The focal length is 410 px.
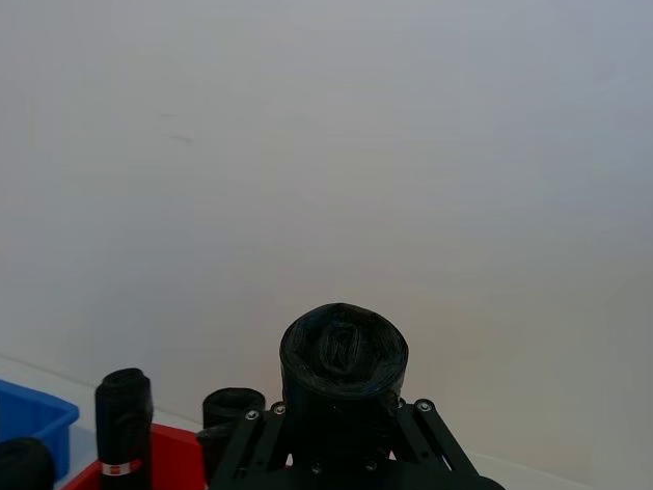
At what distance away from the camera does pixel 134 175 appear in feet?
1.56

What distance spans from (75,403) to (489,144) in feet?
1.93

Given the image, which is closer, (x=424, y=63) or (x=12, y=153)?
(x=424, y=63)

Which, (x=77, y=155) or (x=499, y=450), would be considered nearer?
(x=499, y=450)

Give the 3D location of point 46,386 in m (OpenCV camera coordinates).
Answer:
(-0.387, 0.196, 0.557)

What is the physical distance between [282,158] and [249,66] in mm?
97

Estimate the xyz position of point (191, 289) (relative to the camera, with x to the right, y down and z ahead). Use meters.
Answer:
(-0.158, 0.052, 0.479)

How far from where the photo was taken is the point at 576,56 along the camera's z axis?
1.055ft

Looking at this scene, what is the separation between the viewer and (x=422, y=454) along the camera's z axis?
12.3 centimetres

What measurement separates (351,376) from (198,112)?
39.0 centimetres

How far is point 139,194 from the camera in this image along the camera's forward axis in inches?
18.77

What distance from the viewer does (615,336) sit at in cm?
35.0

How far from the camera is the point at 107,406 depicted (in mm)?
306

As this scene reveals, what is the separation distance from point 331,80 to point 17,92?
1.345ft

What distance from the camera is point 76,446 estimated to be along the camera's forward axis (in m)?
0.47

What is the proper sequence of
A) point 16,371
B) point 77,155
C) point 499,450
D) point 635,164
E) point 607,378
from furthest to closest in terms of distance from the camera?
point 16,371, point 77,155, point 499,450, point 607,378, point 635,164

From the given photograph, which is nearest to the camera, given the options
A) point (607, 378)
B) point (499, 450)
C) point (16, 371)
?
point (607, 378)

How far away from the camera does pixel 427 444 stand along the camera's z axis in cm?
12.6

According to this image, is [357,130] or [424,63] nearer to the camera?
[424,63]

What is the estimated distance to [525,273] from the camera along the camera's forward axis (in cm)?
36.3

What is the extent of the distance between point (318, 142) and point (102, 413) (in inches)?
11.64

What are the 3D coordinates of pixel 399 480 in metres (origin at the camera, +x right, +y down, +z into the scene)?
(0.019, 0.062, 0.106)

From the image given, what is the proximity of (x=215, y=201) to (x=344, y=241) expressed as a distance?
5.94 inches
